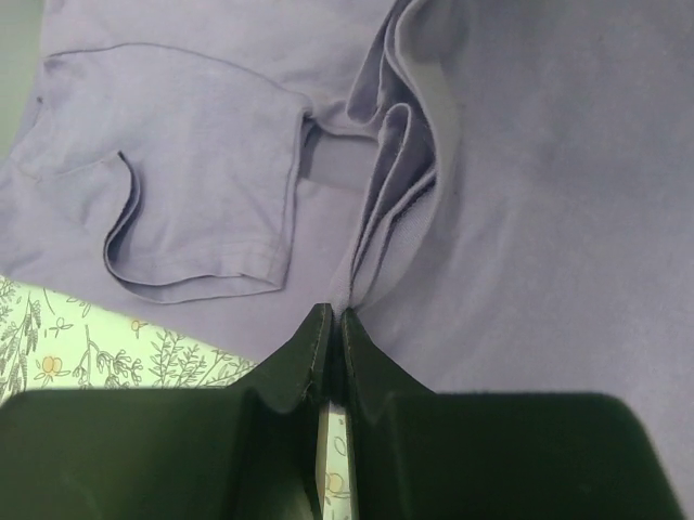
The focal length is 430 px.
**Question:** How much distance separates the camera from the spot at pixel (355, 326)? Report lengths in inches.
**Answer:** 4.7

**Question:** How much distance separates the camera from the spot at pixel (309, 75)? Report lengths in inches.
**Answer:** 9.1

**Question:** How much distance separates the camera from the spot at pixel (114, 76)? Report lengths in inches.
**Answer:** 11.0

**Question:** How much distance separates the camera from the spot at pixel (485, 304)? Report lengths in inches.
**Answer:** 7.3

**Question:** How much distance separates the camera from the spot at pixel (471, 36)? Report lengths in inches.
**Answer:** 7.3

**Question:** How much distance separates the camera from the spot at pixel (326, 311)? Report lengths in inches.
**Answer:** 5.4

